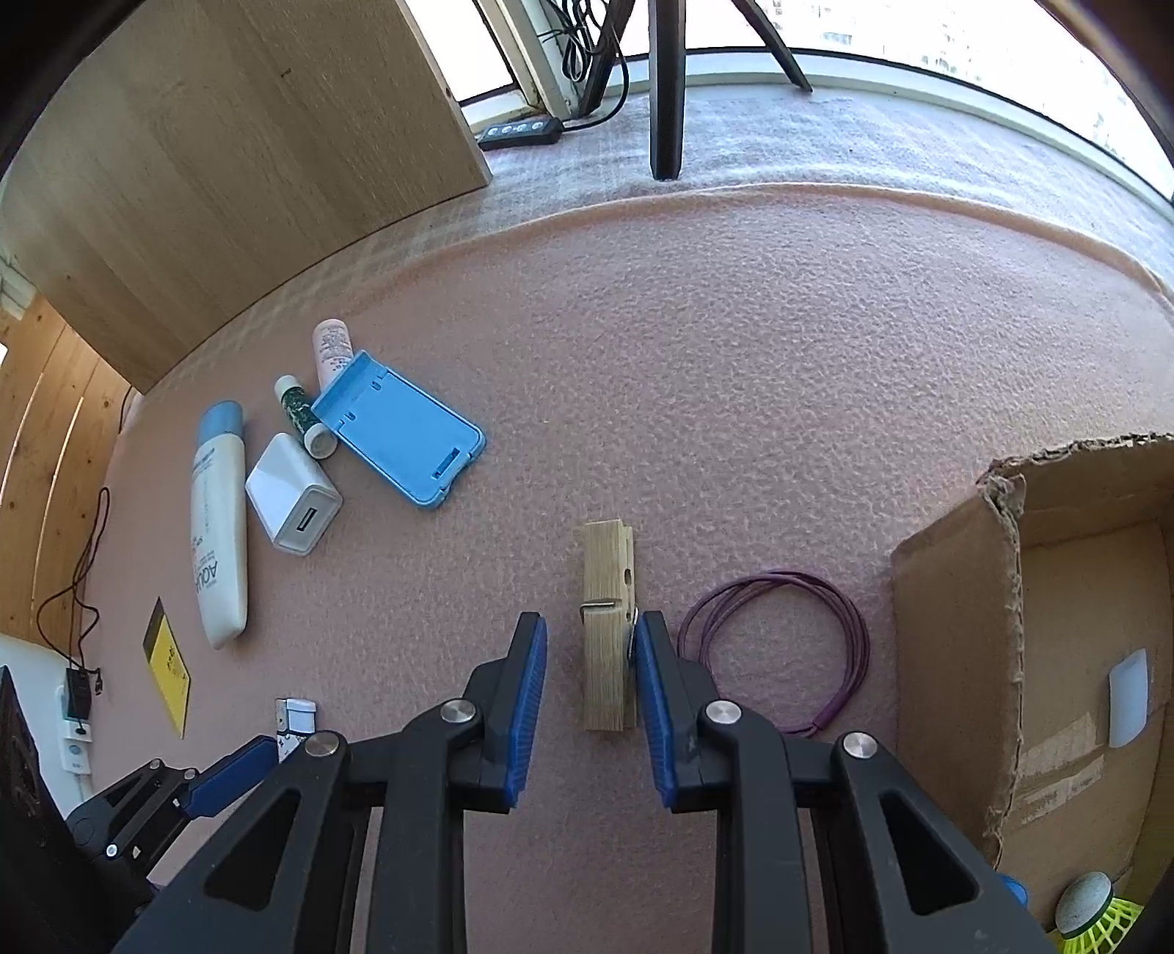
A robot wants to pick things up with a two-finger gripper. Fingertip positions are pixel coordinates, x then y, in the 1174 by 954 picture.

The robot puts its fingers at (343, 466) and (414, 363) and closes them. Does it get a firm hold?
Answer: Yes

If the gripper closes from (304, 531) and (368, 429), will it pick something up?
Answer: No

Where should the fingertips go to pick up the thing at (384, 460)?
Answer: [[362, 489], [444, 374]]

